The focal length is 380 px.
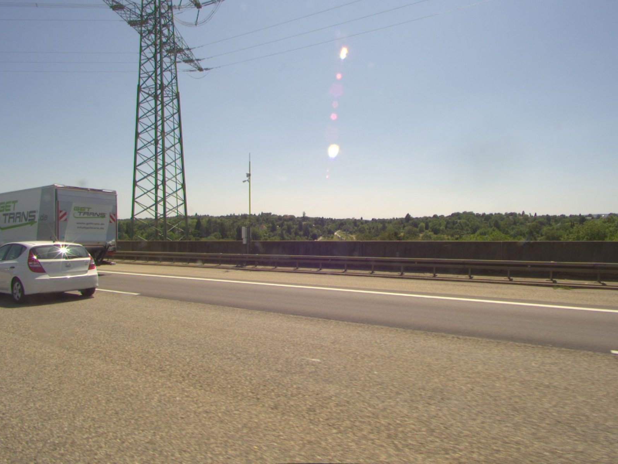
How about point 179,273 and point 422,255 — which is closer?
point 422,255

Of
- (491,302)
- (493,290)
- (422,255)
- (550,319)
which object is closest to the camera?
(550,319)

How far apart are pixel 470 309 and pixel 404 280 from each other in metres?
6.39

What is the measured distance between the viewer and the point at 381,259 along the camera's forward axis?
52.2ft

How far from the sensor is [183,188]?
2614 inches

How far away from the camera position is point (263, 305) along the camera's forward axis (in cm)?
891

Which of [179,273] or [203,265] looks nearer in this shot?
[179,273]

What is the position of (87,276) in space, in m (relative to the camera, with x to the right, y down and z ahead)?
(-5.70, 1.10, 9.85)

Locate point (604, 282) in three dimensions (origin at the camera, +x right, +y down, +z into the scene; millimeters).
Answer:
(9814, 1616, 12378)

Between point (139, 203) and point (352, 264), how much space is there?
5624cm

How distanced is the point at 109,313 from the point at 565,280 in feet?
45.9

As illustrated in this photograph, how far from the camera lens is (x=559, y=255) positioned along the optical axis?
44.3 feet

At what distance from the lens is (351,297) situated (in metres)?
10.2

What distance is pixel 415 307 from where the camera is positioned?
858 centimetres

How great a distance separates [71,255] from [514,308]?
10.9 meters

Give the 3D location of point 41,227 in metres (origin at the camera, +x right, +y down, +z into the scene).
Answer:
(-11.21, -0.17, 16.12)

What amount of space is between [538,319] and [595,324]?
36.0 inches

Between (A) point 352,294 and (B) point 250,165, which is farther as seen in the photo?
(B) point 250,165

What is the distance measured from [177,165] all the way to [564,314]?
64610mm

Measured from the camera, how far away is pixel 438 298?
1046cm

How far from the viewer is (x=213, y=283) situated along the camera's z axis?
44.2 ft

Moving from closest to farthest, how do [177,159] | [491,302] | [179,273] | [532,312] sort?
1. [532,312]
2. [491,302]
3. [179,273]
4. [177,159]

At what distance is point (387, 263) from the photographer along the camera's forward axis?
51.8 ft
